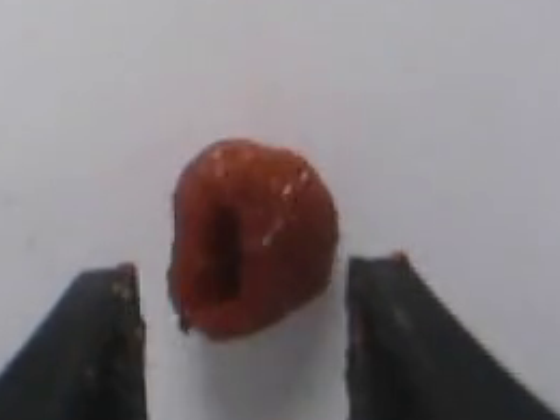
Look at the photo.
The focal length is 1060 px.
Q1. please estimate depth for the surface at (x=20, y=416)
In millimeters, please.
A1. 87 mm.

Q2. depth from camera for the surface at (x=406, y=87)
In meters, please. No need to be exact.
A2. Close to 0.16 m.

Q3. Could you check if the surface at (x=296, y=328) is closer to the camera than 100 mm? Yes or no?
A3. No

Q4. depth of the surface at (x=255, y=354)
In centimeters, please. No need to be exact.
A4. Roughly 17 cm from the viewpoint.

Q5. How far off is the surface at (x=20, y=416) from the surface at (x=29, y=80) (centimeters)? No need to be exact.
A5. Straight line: 8 cm.

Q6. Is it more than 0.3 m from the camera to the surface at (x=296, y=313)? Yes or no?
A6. No

